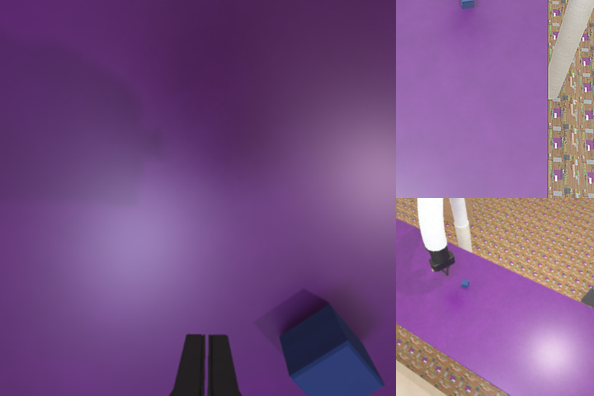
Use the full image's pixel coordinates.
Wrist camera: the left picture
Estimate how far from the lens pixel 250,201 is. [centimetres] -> About 18.9 cm from the camera.
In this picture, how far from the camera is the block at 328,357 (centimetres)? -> About 17.9 cm.
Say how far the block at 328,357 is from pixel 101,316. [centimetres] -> Best guess: 10.6 cm.
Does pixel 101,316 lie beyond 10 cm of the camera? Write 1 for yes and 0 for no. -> 1
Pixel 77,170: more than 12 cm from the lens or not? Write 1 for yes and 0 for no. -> 1
